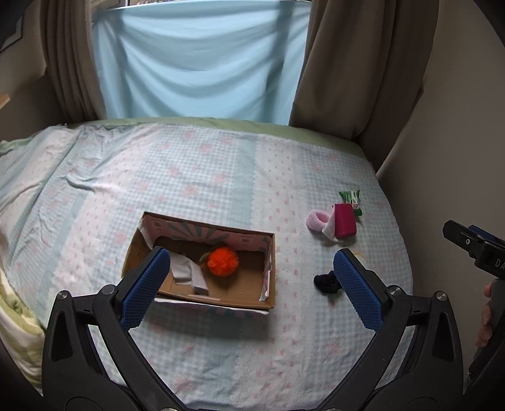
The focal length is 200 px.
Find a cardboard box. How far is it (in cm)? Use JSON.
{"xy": [241, 292], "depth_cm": 41.9}
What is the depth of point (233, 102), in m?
1.037
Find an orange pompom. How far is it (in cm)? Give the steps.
Pixel: (222, 261)
Edges: (214, 249), (231, 274)
Apparent size = sqrt((231 - 214)^2 + (274 - 249)^2) = 30 px
Physical size ≈ 6.7 cm
Depth = focal length * physical size / apparent size = 200 * 6.7 / 30 = 44.7 cm
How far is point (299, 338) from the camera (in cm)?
35.2
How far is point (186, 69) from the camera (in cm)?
86.7
